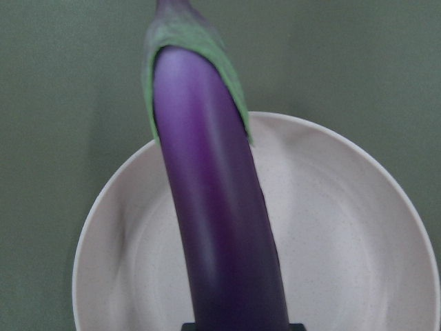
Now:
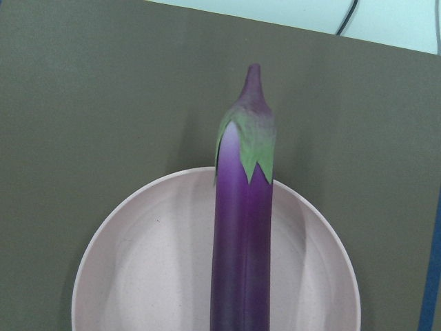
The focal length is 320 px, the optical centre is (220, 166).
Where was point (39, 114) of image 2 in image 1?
[33, 57]
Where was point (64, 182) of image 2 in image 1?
[64, 138]
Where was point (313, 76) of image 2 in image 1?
out of view
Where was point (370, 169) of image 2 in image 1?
out of view
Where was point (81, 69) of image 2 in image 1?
[80, 1]
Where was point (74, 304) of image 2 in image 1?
[75, 282]
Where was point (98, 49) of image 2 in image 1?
out of view
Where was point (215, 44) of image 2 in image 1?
out of view
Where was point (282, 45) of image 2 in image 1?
out of view
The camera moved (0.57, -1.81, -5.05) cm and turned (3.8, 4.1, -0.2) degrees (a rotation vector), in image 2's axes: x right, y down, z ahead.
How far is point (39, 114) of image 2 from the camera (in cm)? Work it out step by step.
In image 1: (33, 57)
Lens distortion: small
Corrected for the turn = (33, 57) rotated by (-3.8, -4.1, 0.2) degrees = (6, 75)
Parallax in y = 75 − 114 = -39 px
Pixels from centre = 75 − 166 = -91 px
Depth = (focal length × move down − pixels from centre × move ahead) ÷ parallax = (320 × (-1.81) − (-91) × (-5.05)) ÷ (-39) = (-579.2 − 459.55) ÷ (-39) = -1038.75 ÷ (-39) = 26.6 cm
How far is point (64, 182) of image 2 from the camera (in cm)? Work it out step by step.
In image 1: (64, 138)
Lens distortion: small
Corrected for the turn = (64, 138) rotated by (-3.8, -4.1, 0.2) degrees = (35, 158)
Parallax in x = 35 − 64 = -29 px
Pixels from centre = 35 − 220 = -185 px
Depth = (focal length × move right − pixels from centre × move ahead) ÷ parallax = (320 × 0.57 − (-185) × (-5.05)) ÷ (-29) = (182.4 − 934.25) ÷ (-29) = -751.85 ÷ (-29) = 25.9 cm
